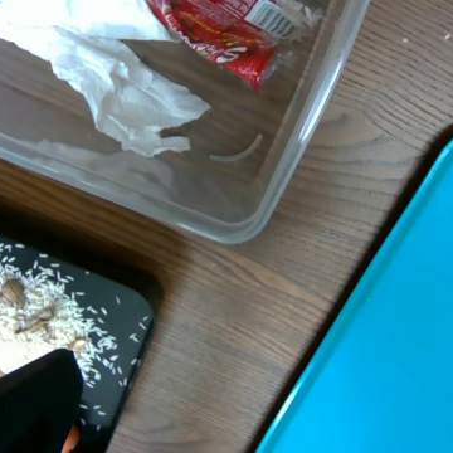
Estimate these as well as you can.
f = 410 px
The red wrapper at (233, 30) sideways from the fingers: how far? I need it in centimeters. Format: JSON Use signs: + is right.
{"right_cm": -2.3}
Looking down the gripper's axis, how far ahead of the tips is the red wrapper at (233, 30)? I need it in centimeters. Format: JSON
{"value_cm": 17.7}
